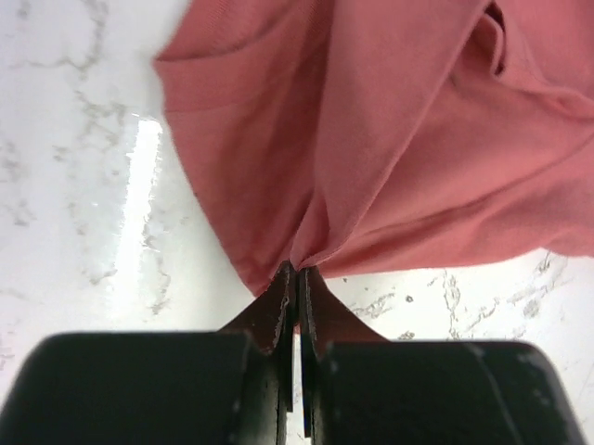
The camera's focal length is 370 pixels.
The TCP must translate sideways to align with the cloth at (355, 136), by 2.4 cm right.
Counting only the direction the gripper points, the cloth is ahead of the jaw tips by 4.4 cm.
